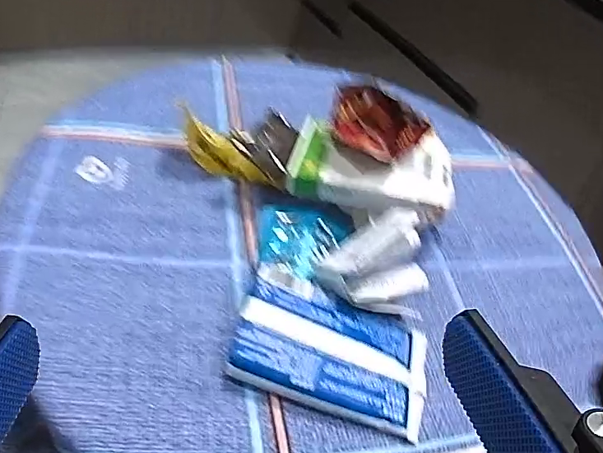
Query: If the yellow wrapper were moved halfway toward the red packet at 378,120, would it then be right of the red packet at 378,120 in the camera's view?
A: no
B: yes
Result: A
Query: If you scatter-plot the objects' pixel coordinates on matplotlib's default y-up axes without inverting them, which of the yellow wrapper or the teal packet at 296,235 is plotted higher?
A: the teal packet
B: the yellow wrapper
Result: A
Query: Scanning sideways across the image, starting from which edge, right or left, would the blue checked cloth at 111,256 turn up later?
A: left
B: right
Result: B
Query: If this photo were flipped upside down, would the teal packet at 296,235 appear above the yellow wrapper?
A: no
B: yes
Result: B
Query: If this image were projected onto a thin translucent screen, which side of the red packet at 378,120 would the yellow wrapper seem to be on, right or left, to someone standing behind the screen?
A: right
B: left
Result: A
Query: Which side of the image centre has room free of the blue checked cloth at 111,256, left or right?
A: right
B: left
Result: A
